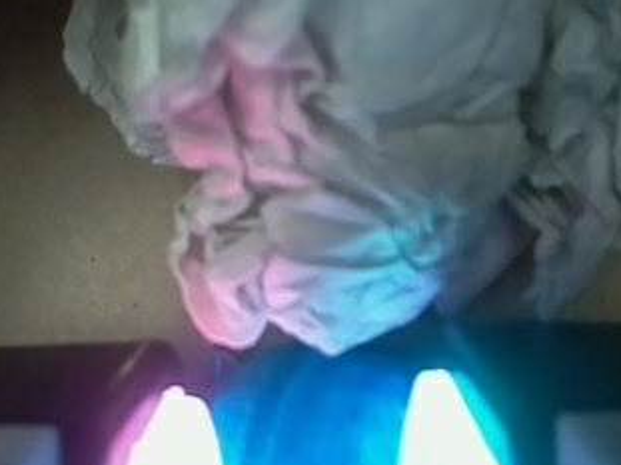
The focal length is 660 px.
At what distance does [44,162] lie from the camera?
0.08m

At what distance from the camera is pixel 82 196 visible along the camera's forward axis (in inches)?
3.27

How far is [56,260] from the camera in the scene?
0.271 feet

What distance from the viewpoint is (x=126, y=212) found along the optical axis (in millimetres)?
84

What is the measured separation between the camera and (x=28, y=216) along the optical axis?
0.08 meters

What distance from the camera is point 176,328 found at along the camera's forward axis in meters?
0.08

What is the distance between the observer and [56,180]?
83mm

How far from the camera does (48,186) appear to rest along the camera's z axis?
8.3 centimetres
